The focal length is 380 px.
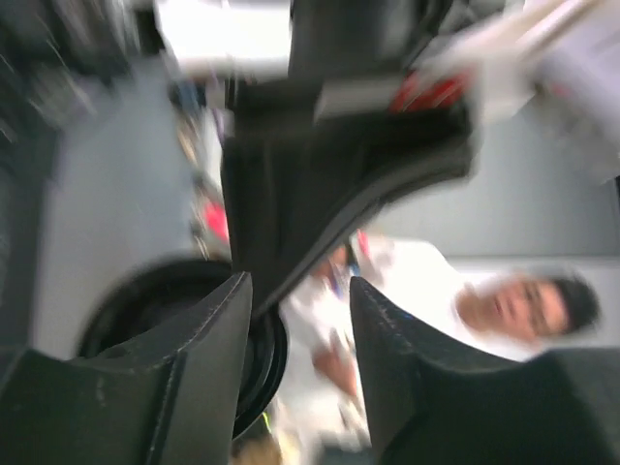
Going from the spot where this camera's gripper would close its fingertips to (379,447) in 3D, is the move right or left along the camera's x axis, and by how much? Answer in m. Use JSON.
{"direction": "right", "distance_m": 0.019}

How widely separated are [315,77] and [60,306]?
1.350 ft

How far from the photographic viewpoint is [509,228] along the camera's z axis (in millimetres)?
2341

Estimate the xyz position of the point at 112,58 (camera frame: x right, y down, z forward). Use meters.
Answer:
(-0.162, -0.151, 0.320)

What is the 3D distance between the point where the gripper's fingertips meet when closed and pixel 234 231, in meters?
0.041

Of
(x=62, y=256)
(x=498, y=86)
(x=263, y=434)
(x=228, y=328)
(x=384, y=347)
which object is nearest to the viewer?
(x=384, y=347)

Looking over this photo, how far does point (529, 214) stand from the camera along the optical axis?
2.343 metres

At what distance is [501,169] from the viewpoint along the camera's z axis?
2449 mm

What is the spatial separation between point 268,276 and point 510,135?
280.2 cm

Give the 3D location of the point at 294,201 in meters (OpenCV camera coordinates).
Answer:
(-0.003, -0.014, 0.156)

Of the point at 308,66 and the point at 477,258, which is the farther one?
the point at 477,258

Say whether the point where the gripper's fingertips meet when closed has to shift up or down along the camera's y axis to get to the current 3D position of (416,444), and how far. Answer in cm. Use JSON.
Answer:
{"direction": "down", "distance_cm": 1.9}

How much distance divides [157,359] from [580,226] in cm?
280.1

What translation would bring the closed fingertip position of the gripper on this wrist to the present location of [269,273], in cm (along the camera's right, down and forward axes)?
(-1.3, -0.2, 1.6)

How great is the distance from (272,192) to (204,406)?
0.095 m

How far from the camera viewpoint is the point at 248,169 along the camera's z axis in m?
0.162

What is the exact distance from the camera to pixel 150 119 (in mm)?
625

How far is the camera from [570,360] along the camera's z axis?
1.28 inches

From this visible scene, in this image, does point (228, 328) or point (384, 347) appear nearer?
point (384, 347)

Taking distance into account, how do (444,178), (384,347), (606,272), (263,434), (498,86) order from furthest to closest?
1. (606,272)
2. (263,434)
3. (444,178)
4. (498,86)
5. (384,347)

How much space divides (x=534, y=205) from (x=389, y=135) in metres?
2.641

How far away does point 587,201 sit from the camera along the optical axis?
2310 millimetres

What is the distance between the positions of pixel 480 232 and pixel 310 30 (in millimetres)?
2487

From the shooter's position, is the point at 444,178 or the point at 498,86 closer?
the point at 498,86

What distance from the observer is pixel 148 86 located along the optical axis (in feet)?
2.031

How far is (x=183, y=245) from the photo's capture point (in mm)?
753

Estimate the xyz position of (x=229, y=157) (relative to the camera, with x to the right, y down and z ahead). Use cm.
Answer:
(-3.1, -3.3, 16.1)
